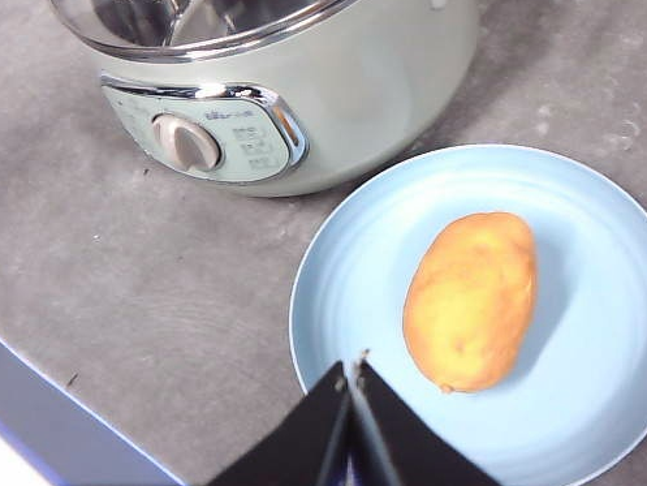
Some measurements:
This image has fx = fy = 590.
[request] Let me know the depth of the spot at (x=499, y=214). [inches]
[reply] Approx. 11.5 inches.
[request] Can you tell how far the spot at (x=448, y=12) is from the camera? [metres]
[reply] Approx. 0.323 metres.
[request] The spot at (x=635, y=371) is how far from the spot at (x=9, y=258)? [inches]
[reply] Approx. 16.6 inches.
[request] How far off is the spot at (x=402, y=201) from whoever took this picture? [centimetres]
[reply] Approx. 36.1 centimetres.
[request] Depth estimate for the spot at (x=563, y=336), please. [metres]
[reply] Approx. 0.300 metres.
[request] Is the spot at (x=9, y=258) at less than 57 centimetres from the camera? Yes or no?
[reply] Yes.
